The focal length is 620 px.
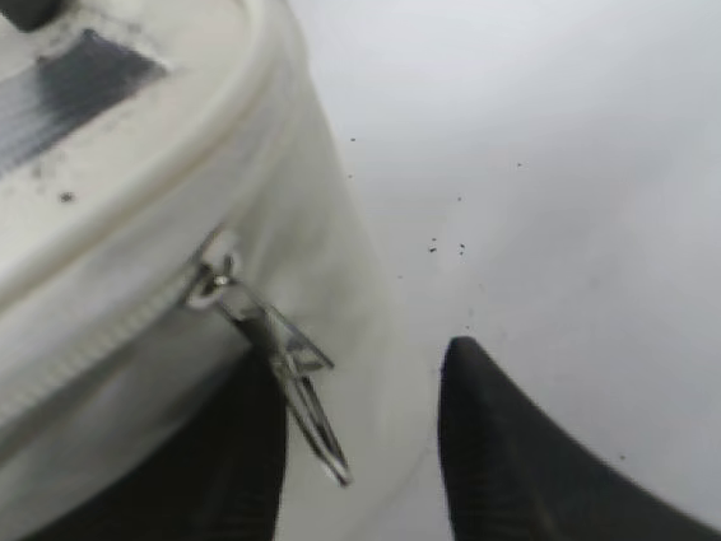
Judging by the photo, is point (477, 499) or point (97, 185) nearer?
point (97, 185)

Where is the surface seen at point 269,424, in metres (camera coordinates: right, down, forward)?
(-0.015, 0.025, 0.104)

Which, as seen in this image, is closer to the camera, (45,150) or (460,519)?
(45,150)

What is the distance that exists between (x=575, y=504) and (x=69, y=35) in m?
0.100

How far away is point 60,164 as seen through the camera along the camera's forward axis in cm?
7.4

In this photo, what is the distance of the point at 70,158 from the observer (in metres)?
0.074

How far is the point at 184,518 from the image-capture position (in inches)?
2.65

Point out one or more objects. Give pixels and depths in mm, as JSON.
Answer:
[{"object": "zipper", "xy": [73, 362], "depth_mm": 73}, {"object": "silver slider", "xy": [214, 280], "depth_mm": 83}]

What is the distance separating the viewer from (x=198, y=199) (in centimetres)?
7.4

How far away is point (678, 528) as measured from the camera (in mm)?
63

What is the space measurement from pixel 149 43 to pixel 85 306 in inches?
1.54

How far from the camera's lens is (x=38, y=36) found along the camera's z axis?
4.13 inches

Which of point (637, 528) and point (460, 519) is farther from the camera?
point (460, 519)

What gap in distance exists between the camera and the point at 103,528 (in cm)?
6.6

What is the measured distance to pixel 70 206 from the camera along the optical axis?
0.229 feet

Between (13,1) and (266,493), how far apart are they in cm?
9.3

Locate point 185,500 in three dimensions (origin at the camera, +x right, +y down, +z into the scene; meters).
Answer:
(-0.020, 0.026, 0.071)

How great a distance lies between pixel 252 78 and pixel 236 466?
50mm
